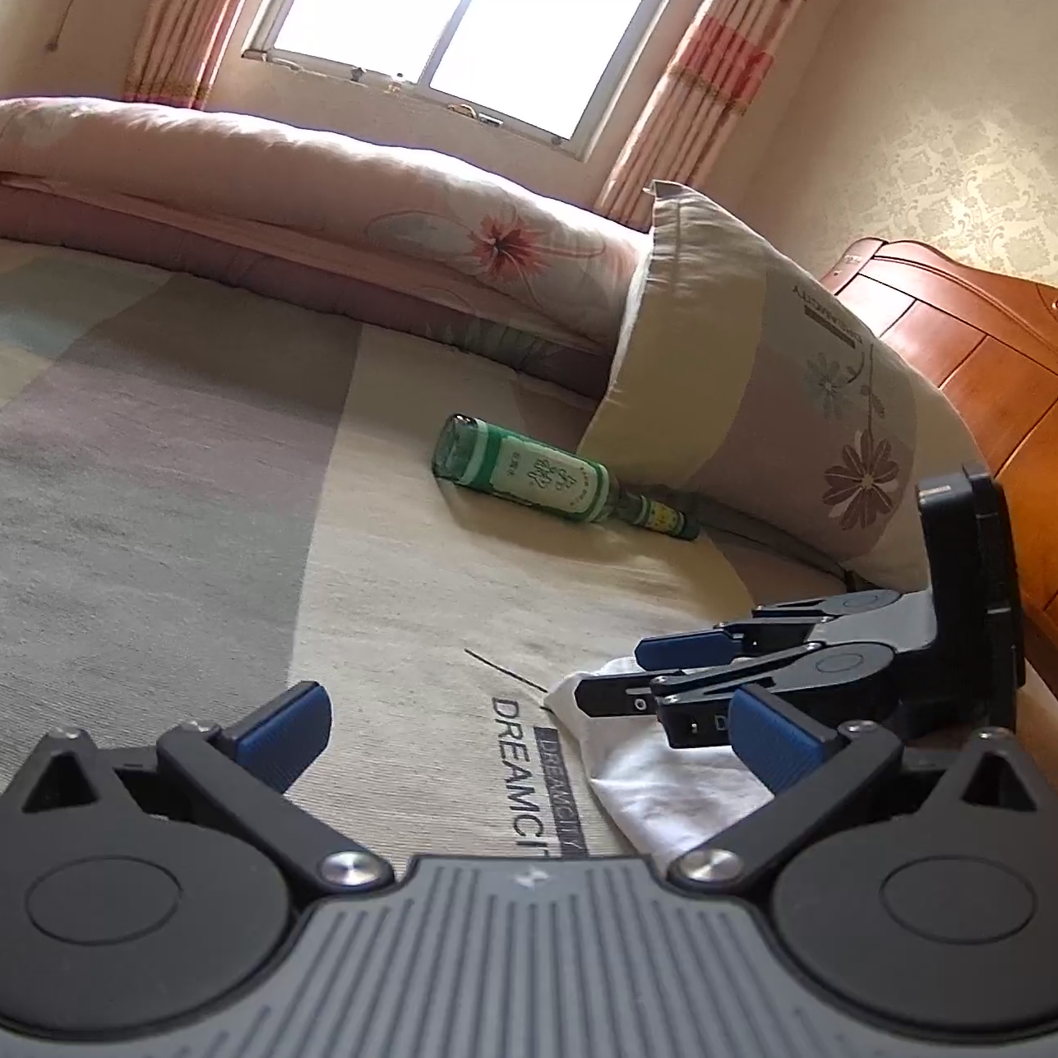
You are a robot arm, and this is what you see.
- For a person standing where the camera is and facing the same way, which hand, left or right, is nearer to the flowered pillow at 754,395?
A: left B: right
- B: right
- Which half, top or bottom, does the flowered pillow at 754,395 occupy after the frame is given a three-quarter turn anticlockwise?
A: top B: bottom
- B: bottom
